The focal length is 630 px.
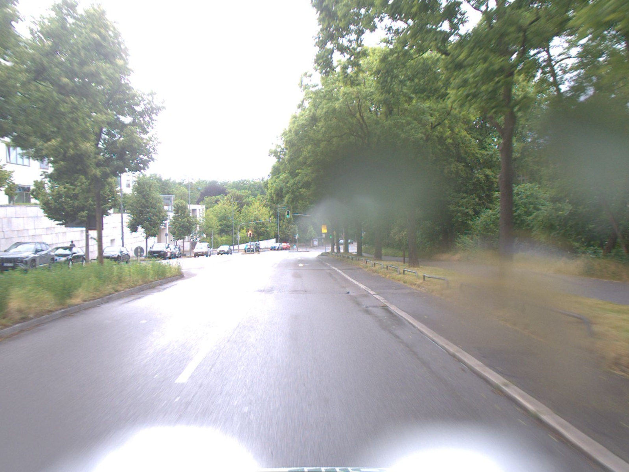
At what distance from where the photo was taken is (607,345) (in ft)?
25.5

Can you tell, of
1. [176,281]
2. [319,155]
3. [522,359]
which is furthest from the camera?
[319,155]

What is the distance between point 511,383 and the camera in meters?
6.50

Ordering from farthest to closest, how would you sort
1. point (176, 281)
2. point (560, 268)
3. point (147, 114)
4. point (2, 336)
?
point (176, 281)
point (560, 268)
point (147, 114)
point (2, 336)

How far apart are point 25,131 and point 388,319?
812cm

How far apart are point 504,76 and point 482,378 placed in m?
4.44

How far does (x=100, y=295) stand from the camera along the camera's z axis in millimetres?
15056

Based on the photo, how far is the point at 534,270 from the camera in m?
24.1

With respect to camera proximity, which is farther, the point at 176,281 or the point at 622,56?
the point at 176,281

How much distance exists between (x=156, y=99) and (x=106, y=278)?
589 centimetres

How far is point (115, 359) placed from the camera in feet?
26.4

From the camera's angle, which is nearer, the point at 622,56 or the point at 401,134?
the point at 622,56

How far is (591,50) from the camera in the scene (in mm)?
5569

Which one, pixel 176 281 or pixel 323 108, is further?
pixel 323 108

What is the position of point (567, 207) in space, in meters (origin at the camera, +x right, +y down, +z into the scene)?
(11.08, -1.19, 28.02)

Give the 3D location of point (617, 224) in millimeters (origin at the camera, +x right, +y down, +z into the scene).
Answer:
(10560, -374, 22254)

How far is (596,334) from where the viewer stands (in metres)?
8.25

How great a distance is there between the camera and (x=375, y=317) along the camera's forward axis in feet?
40.7

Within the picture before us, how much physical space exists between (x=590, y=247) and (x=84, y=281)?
21.7 meters

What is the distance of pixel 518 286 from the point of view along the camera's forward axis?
17.2 meters

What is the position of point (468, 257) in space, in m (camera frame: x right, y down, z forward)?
(8.53, 1.12, 35.32)

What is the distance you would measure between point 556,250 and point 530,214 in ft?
14.5

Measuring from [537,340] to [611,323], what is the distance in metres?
1.19
